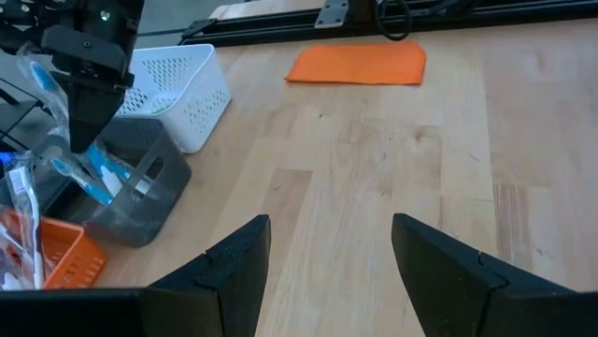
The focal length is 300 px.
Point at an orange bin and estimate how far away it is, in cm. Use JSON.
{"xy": [71, 251], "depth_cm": 30.4}
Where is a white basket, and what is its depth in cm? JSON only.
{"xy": [173, 65], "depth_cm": 48.7}
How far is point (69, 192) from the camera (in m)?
0.423
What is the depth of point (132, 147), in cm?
43.6
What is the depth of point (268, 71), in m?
0.510
